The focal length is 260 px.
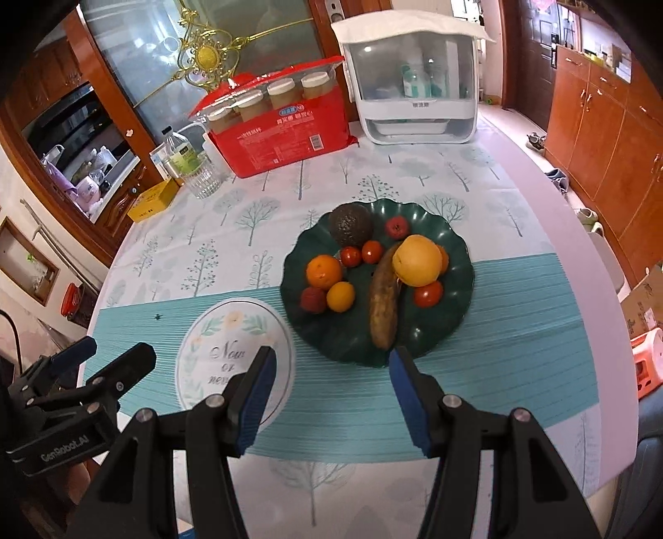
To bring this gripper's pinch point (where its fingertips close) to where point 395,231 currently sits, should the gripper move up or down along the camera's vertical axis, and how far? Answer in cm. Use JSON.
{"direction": "up", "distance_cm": 10.8}

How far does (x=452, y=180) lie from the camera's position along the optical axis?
38.8cm

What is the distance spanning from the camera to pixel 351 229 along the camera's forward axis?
1.027ft

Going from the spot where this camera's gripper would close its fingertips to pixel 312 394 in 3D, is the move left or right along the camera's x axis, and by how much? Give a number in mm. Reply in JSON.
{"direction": "left", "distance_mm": 24}

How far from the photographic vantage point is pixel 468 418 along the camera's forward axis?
6.5 cm

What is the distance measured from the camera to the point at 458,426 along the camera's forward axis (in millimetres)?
62

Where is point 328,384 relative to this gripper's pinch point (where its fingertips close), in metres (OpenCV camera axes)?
(-0.006, 0.076, 0.141)

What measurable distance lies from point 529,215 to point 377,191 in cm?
27.2

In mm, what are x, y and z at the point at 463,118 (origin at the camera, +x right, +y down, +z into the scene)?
(262, -333, 376)

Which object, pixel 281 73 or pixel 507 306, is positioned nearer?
pixel 507 306

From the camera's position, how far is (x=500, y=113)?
181.1 centimetres

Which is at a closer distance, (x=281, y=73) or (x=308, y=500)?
(x=308, y=500)

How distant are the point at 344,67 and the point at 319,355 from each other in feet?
1.835

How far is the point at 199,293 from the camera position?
39.0 cm

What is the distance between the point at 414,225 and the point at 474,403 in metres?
0.244

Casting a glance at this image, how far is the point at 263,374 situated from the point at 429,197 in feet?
1.253

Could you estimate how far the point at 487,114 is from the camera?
5.951 ft

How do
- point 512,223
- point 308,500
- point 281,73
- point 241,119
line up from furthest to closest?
1. point 241,119
2. point 281,73
3. point 512,223
4. point 308,500

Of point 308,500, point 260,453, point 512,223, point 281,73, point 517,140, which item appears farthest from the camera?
point 517,140

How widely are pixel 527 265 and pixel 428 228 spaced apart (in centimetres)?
15.7

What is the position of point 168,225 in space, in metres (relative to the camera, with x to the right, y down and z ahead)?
(-0.426, -0.154, 0.543)

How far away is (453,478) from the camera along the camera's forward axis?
0.044 m

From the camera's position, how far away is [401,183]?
0.410 m

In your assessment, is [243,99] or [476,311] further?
[243,99]

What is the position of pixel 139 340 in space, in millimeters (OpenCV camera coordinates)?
(-370, 105, 372)

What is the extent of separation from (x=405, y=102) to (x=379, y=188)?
7.45 inches

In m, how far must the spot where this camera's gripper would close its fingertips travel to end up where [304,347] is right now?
0.179
